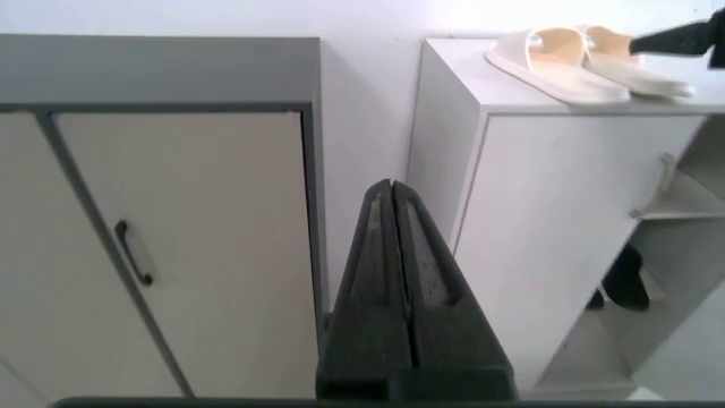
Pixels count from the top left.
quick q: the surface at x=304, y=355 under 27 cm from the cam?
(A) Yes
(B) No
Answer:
B
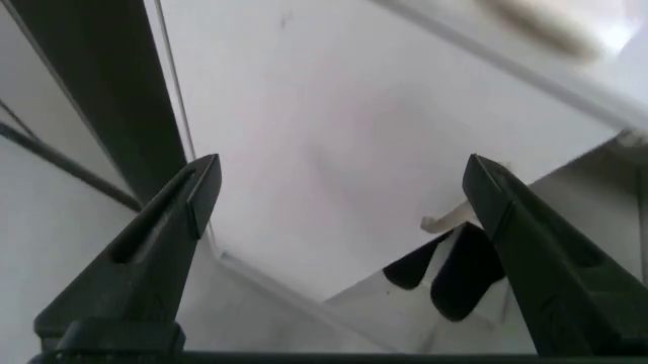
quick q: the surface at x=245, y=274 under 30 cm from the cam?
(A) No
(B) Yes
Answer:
A
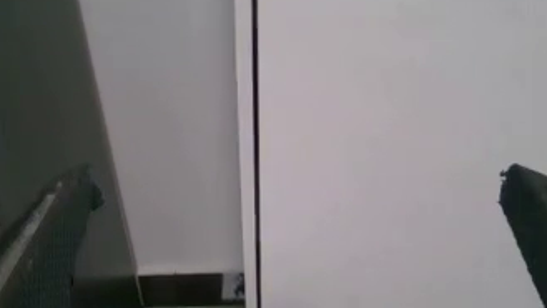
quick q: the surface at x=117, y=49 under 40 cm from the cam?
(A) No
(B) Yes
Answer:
A
